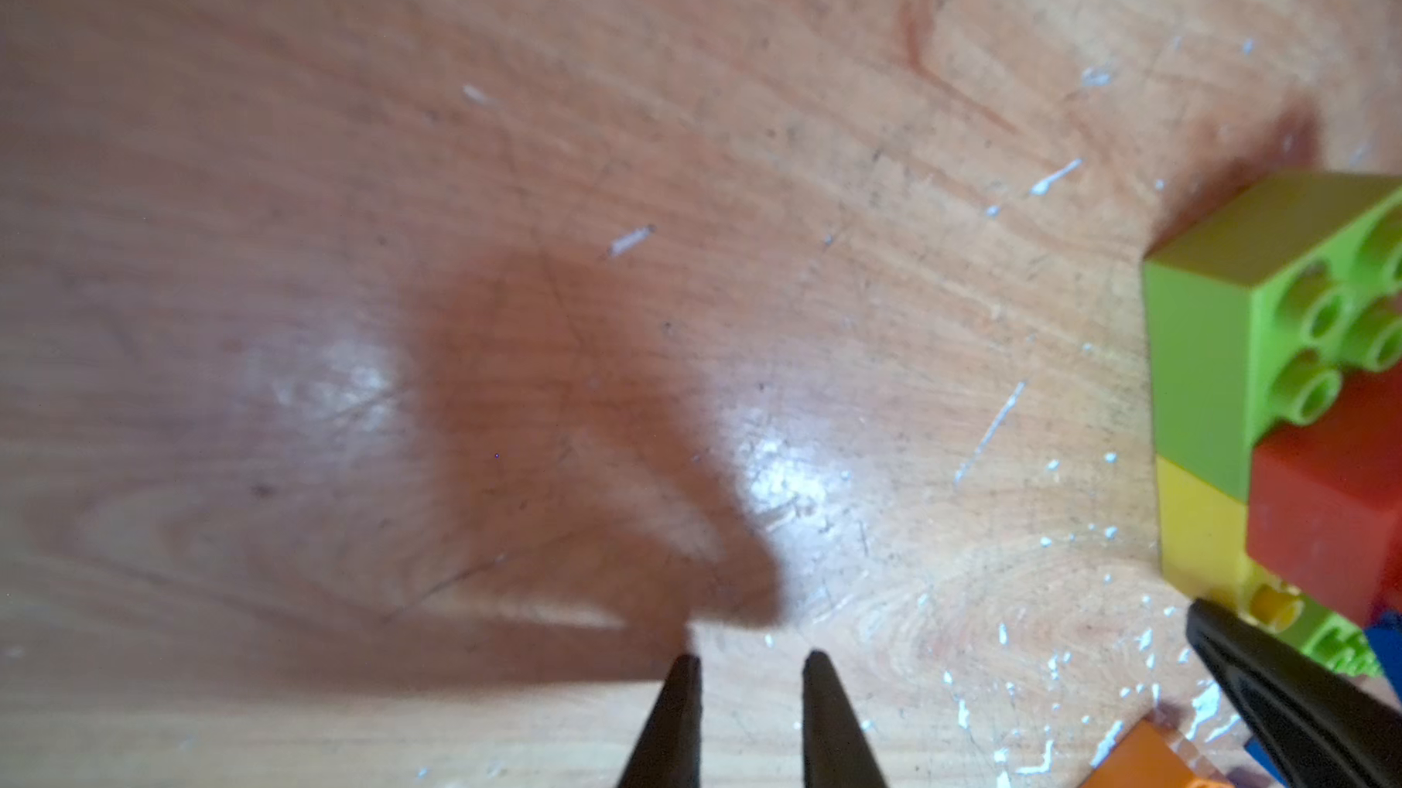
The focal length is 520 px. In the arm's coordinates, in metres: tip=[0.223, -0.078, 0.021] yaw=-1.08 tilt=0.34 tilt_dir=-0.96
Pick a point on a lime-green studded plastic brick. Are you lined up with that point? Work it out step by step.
Lime-green studded plastic brick: at (1271, 290)
Where the gripper would land: (736, 645)
Gap right in the picture ≈ 0.083 m
Gap up in the picture ≈ 0.064 m
Picture right, in the arm's axes = (cos(yaw), sin(yaw)) = (cos(-1.08), sin(-1.08)) = (0.471, -0.882)
Picture up, in the arm's axes = (-sin(yaw), cos(yaw)) = (0.882, 0.471)
Move = gap right × picture right + gap up × picture up = 0.083 × (0.471, -0.882) + 0.064 × (0.882, 0.471) = (0.096, -0.043) m
Target = tip + move = (0.223, -0.078) + (0.096, -0.043) = (0.319, -0.121) m
Distance to move = √(0.096² + (-0.043)²) = 0.105 m
Lined up (within 0.02 m)? 0.105 ≥ 0.02, so no
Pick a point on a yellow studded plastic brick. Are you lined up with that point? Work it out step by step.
Yellow studded plastic brick: at (1209, 567)
Where the gripper would land: (736, 645)
Gap right in the picture ≈ 0.116 m
Gap up in the picture ≈ -0.005 m, ignoring height (the point only appears above the landing spot because of the viewpoint)
Picture right, in the arm's axes = (cos(yaw), sin(yaw)) = (cos(-1.08), sin(-1.08)) = (0.471, -0.882)
Picture up, in the arm's axes = (-sin(yaw), cos(yaw)) = (0.882, 0.471)
Move = gap right × picture right + gap up × picture up = 0.116 × (0.471, -0.882) + (-0.005) × (0.882, 0.471) = (0.050, -0.105) m
Target = tip + move = (0.223, -0.078) + (0.050, -0.105) = (0.273, -0.183) m
Distance to move = √(0.050² + (-0.105)²) = 0.116 m
Lined up (within 0.02 m)? 0.116 ≥ 0.02, so no
